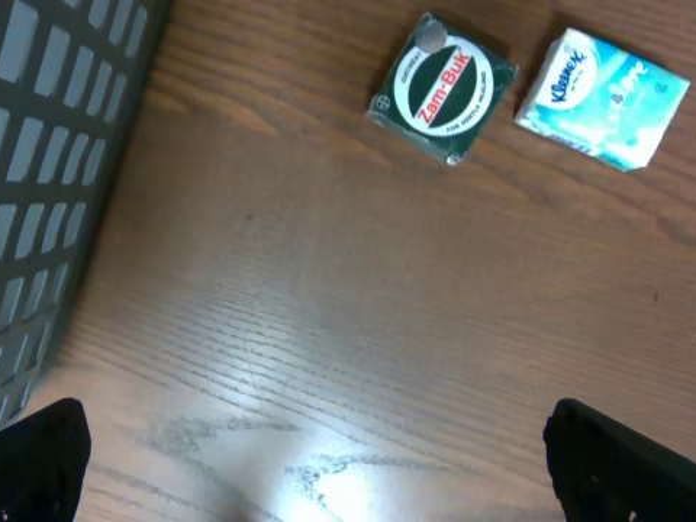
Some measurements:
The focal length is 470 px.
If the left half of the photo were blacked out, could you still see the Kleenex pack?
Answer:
Yes
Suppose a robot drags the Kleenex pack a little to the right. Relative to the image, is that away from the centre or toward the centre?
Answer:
Away from the centre
